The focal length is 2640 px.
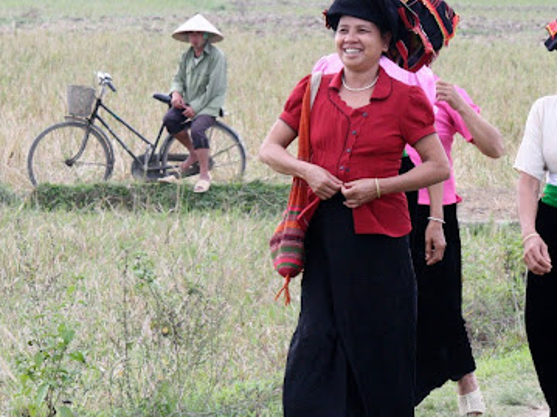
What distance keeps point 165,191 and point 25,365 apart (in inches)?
418

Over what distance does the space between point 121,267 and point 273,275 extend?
1112 millimetres

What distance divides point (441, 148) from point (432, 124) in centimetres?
9

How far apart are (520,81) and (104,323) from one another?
23117 millimetres

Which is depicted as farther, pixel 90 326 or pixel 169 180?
pixel 169 180

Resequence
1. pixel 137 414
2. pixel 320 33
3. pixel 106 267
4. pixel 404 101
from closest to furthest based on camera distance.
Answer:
pixel 404 101
pixel 137 414
pixel 106 267
pixel 320 33

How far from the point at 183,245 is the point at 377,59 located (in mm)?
8699

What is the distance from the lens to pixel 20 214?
2012 centimetres

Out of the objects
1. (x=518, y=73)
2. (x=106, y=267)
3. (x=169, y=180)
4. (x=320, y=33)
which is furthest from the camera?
(x=320, y=33)

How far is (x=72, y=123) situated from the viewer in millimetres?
22693

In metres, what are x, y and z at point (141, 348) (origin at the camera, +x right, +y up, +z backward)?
(-0.69, -0.70, -13.30)

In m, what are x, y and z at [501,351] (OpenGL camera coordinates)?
(1.28, -0.82, -15.12)

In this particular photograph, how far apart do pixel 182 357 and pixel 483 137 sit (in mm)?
2853

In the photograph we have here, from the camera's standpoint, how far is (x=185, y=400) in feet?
39.3

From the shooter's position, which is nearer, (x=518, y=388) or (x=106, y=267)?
(x=518, y=388)

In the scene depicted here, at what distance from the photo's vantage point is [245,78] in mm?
35959

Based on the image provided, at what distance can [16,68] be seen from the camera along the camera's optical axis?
36227 mm

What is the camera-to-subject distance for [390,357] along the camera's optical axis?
30.6 feet

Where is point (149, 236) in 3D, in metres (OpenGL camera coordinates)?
(-0.90, -0.20, -18.54)

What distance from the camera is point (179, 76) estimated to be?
70.2 ft

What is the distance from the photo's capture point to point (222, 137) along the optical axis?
2477 centimetres

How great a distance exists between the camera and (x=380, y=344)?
9.30 m

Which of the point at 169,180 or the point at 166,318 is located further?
the point at 169,180
